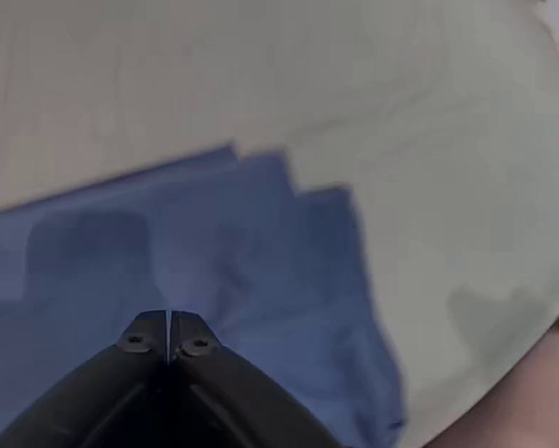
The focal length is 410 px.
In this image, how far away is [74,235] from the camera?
0.635ft

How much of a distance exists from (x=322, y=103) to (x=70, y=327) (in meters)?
0.210

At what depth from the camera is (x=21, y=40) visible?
0.212 m

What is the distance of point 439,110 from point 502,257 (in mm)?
124

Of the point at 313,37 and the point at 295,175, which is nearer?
the point at 295,175

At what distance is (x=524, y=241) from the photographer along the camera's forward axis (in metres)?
0.303

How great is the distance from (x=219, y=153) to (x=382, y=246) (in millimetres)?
116

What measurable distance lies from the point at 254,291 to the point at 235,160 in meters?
0.077

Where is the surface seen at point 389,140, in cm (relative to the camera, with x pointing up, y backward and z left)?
(5.6, -28.2, -7.9)

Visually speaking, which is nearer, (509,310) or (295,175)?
(295,175)

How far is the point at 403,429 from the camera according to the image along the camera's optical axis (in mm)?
234

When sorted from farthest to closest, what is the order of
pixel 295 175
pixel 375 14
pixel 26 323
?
1. pixel 375 14
2. pixel 295 175
3. pixel 26 323

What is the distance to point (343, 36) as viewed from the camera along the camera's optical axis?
0.993 ft

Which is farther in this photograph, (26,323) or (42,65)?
(42,65)

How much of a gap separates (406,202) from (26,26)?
0.288 m

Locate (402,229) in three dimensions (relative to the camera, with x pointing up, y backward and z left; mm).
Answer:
(-6, -263, -80)

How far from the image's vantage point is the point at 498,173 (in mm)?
313

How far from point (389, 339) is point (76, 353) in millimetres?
175

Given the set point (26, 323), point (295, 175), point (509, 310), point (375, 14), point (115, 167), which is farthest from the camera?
point (375, 14)

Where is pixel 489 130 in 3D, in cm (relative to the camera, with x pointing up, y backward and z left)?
(6.9, -32.5, -18.5)

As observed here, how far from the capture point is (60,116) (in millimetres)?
208

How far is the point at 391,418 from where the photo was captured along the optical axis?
23.2 centimetres

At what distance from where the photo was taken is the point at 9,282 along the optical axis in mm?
175
